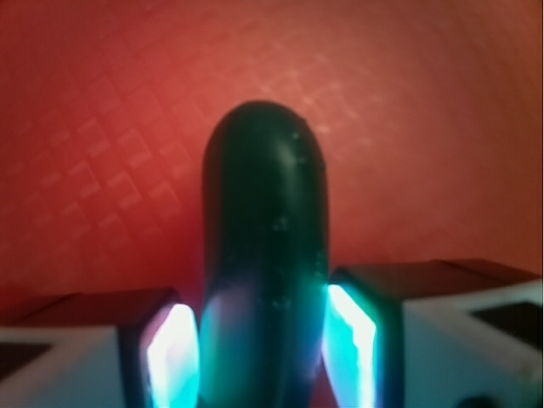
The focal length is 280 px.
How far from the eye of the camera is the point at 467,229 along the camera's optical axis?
0.08 metres

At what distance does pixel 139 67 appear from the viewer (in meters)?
0.07

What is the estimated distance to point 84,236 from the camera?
0.248ft

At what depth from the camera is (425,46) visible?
76 mm

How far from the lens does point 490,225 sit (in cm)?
7.9

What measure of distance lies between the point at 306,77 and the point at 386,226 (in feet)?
0.15

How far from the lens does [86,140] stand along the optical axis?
7.5 cm

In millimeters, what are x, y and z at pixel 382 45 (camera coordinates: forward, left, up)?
(76, -35, 46)

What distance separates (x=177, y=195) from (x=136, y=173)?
0.041ft

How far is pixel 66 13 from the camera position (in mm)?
73

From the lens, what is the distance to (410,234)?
0.257ft

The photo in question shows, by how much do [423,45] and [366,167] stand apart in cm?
4.0

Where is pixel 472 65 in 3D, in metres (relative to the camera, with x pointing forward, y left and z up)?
(0.077, -0.064, 0.043)

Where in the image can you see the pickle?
(265, 256)

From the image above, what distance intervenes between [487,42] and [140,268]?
0.12 m
